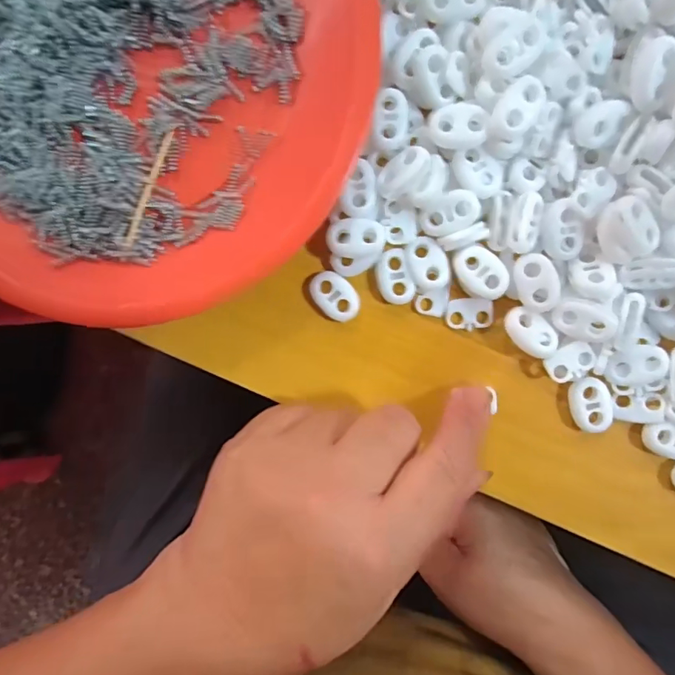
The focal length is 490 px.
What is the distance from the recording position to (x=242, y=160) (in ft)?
0.666

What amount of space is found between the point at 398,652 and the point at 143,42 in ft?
1.013

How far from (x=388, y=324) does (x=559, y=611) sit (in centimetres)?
15.8

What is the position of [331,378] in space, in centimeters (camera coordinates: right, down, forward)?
(-0.3, 1.7, 20.6)

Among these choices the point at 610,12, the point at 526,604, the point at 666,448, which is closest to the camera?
the point at 610,12

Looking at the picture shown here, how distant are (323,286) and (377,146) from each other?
58 mm

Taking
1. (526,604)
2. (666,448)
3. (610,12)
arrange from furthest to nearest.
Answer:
(526,604), (666,448), (610,12)

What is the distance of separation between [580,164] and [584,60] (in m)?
0.034

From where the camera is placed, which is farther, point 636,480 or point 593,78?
point 636,480

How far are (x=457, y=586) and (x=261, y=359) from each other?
147 mm

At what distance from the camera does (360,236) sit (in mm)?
192

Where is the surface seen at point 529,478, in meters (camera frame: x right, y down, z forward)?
(0.078, 0.058, 0.201)

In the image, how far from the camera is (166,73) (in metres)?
0.200

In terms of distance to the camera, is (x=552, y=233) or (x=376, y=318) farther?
(x=376, y=318)

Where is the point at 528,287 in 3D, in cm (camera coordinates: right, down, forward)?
(7.2, -1.9, 18.7)

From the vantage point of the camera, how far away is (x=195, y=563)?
0.169 metres

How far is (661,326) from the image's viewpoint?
7.51 inches

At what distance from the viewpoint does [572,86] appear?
17.6 cm

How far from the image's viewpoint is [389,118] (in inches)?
7.36

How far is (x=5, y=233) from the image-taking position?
197 mm

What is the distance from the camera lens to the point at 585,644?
0.223 m

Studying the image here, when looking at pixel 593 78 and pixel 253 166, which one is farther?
pixel 253 166

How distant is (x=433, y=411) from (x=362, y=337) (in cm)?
4.2
